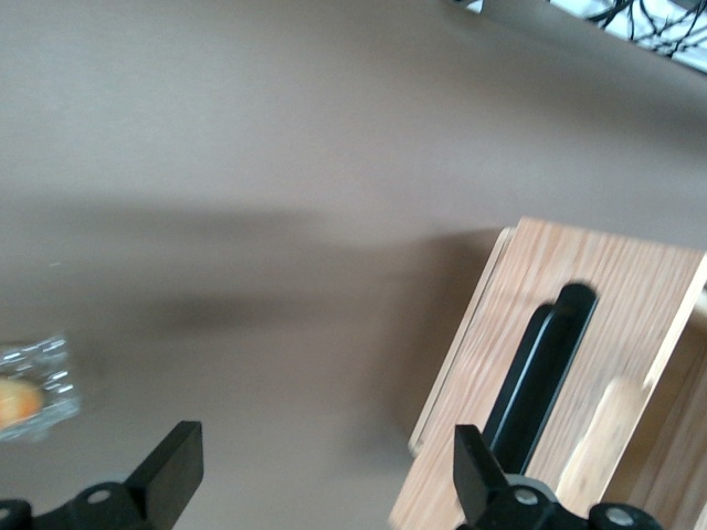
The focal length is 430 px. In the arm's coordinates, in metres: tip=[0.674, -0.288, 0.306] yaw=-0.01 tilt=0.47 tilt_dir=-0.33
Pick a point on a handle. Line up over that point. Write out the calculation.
Handle: pixel (541, 364)
Going straight down, the gripper lands at: (206, 238)
Offset right in the image: about 0.165 m
Offset up in the image: about -0.044 m
Image right, in the arm's axes = (cos(yaw), sin(yaw)) = (cos(-0.01), sin(-0.01)) = (1.000, -0.010)
Image up, in the arm's axes = (-sin(yaw), cos(yaw)) = (0.010, 1.000)
Move = offset right * image right + offset up * image up = 0.165 * (1.000, -0.010) + (-0.044) * (0.010, 1.000) = (0.165, -0.046) m
Goal = tip + move = (0.674, -0.288) + (0.165, -0.046) = (0.839, -0.334) m
Distance to move = sqrt(0.165^2 + (-0.046)^2) = 0.171 m
Lined up already (within 0.02 m)? 0.171 >= 0.02, so no
